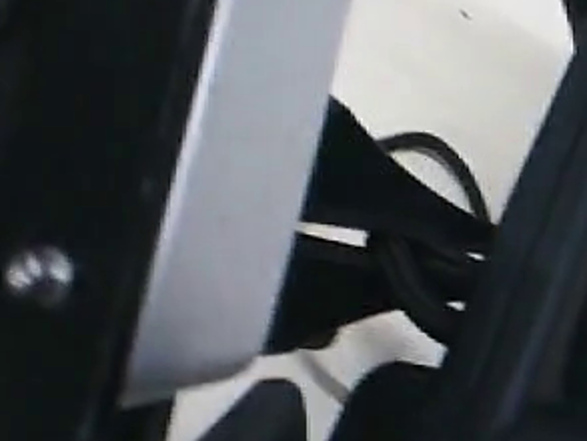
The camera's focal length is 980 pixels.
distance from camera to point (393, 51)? 49.5 cm
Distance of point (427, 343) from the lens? 42.3 cm
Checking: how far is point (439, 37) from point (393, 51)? 2.5 cm
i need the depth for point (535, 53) 48.4 cm
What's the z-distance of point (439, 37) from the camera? 49.6 cm
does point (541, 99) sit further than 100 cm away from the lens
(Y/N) N
